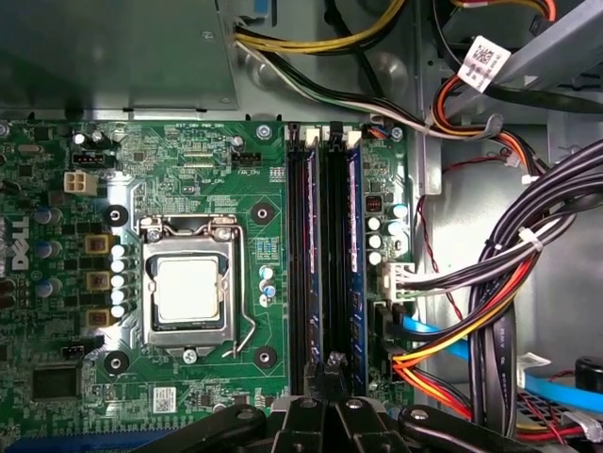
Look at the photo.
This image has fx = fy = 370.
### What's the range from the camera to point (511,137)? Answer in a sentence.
I'd estimate 18.0 cm.

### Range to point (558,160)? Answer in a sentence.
It's roughly 16.5 cm from the lens.

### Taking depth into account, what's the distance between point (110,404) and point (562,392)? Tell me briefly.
Estimated: 21.9 cm.

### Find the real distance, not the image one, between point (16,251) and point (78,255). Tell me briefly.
Best guess: 3.0 cm.

